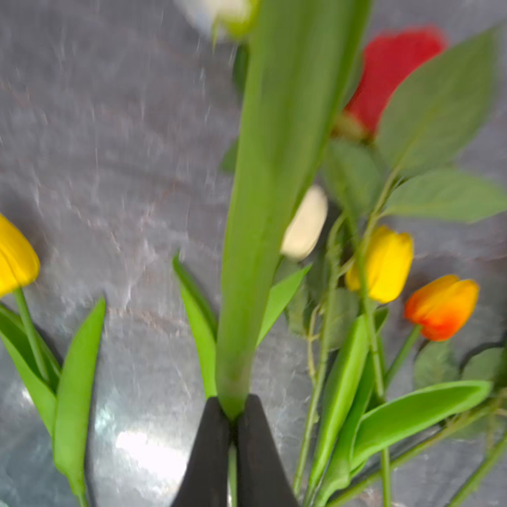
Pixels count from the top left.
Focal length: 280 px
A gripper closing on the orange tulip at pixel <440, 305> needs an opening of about 4.1 cm.
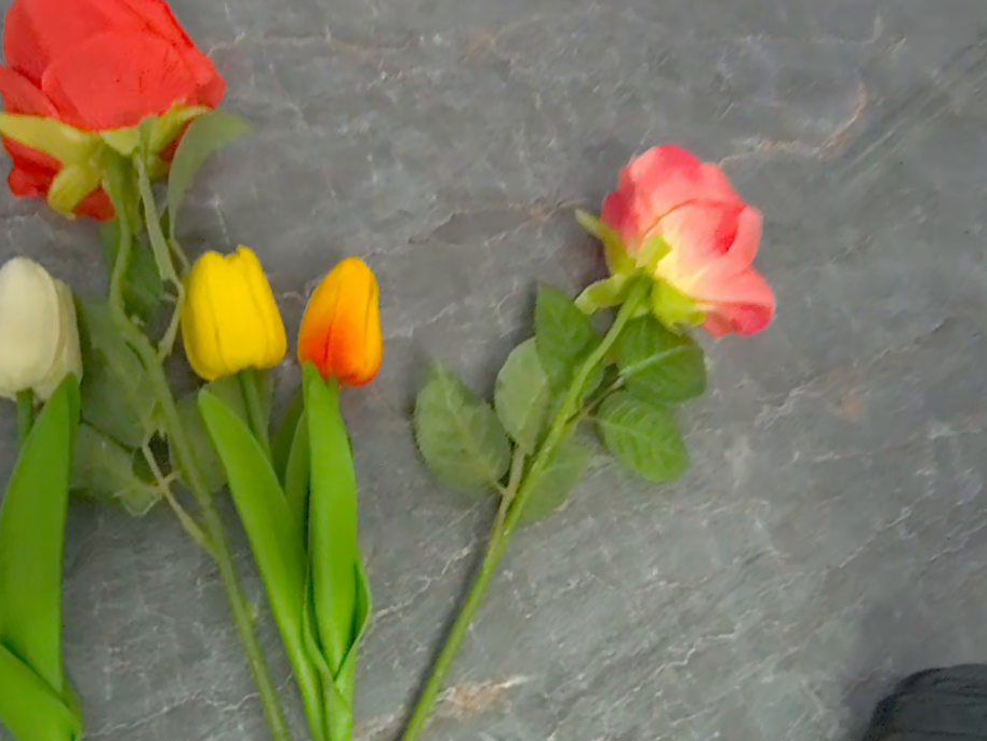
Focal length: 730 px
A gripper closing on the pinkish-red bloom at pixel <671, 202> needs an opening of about 4.7 cm.
